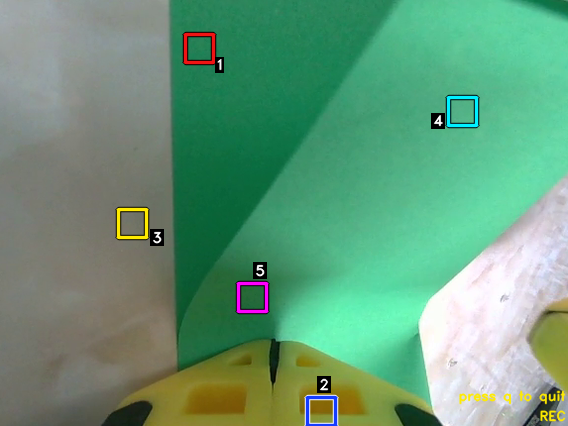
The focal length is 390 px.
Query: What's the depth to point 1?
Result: 0.057 m.
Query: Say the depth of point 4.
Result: 0.106 m.
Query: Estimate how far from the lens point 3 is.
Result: 0.059 m.
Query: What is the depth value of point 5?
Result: 0.080 m.
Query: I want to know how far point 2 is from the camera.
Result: 0.073 m.
